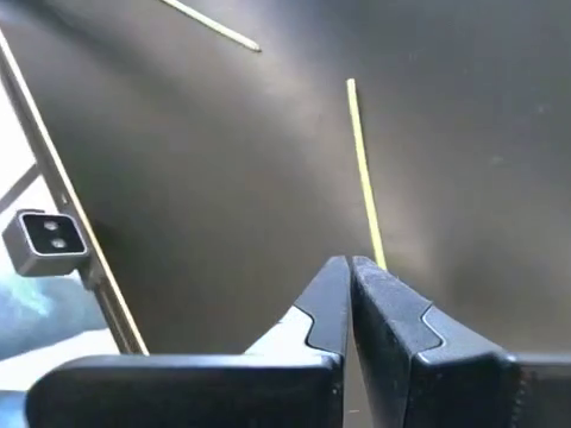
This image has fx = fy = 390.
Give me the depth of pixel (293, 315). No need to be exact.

7 cm

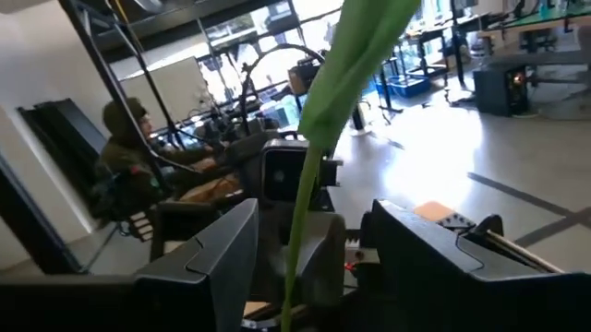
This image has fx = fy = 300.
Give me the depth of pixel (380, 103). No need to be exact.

483 cm

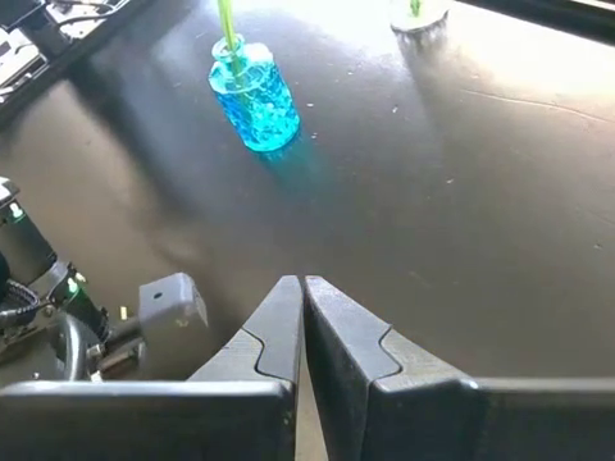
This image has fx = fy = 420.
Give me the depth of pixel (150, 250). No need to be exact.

43 cm

